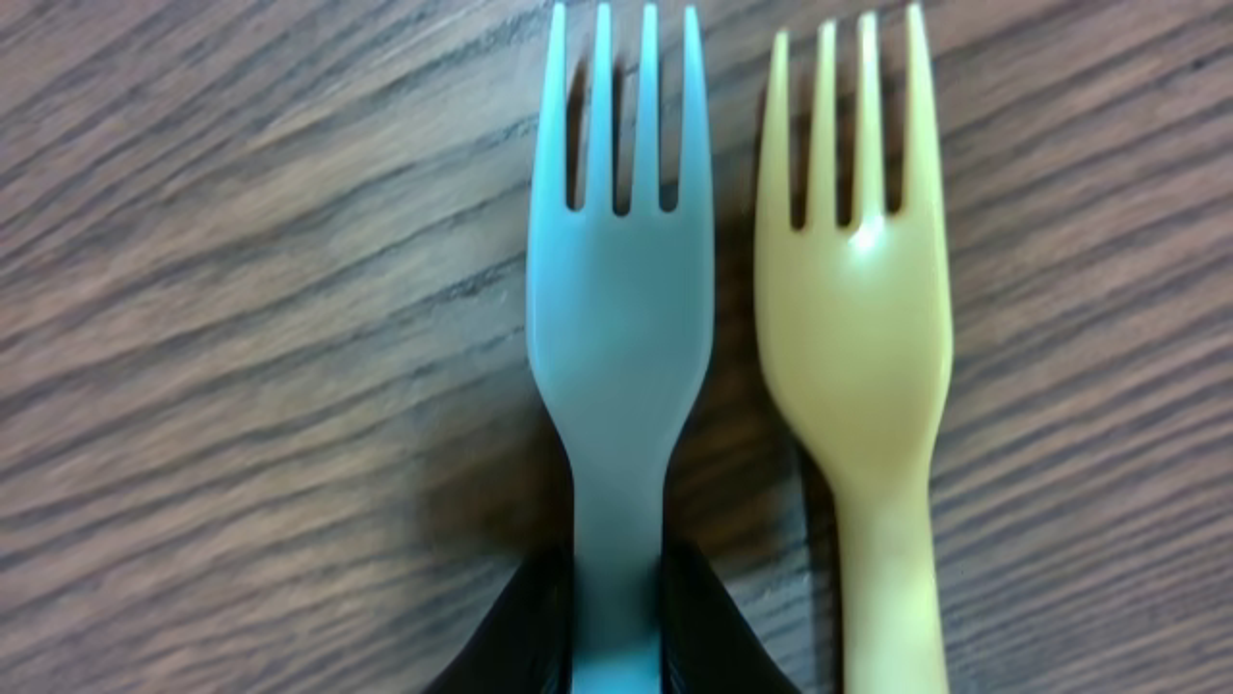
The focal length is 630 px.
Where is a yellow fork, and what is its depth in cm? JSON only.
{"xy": [850, 280], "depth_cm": 8.0}
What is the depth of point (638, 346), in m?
0.084
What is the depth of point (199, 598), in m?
0.103
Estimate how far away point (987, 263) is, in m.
0.088
